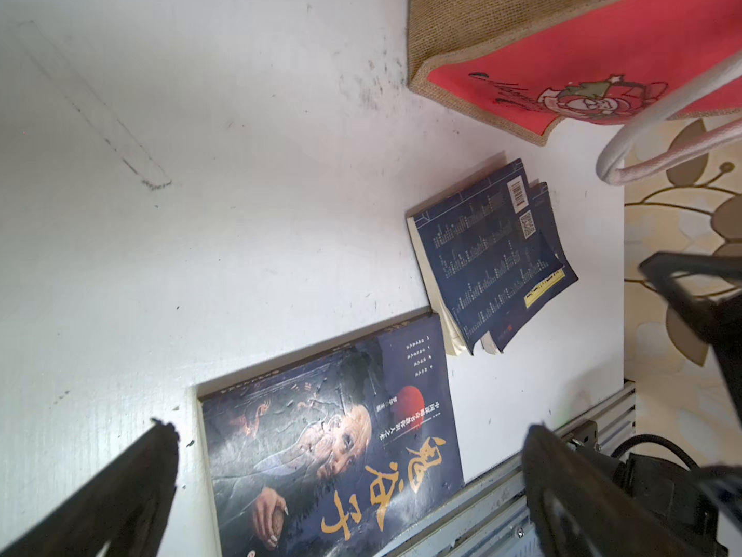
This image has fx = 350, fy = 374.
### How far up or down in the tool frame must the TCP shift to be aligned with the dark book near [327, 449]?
14.2 cm down

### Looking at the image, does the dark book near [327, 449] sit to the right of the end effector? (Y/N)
N

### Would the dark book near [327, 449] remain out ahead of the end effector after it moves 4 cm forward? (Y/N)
Y

